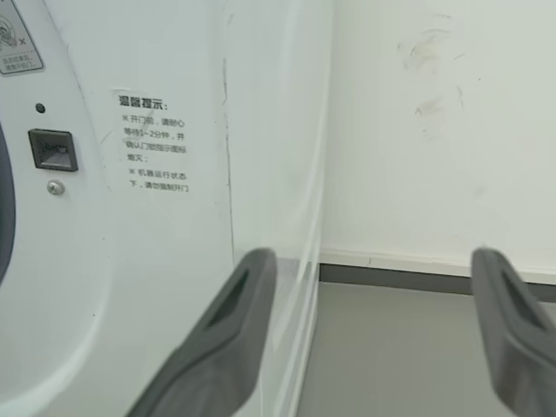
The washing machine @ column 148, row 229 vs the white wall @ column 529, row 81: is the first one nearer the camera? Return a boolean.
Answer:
True
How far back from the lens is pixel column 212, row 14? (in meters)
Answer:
About 0.224m
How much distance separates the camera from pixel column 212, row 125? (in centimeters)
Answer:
About 24.5cm
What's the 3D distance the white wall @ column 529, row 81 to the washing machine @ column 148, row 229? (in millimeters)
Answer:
About 717mm
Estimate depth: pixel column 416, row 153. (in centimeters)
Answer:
About 85.7cm
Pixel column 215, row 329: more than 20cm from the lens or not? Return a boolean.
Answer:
False
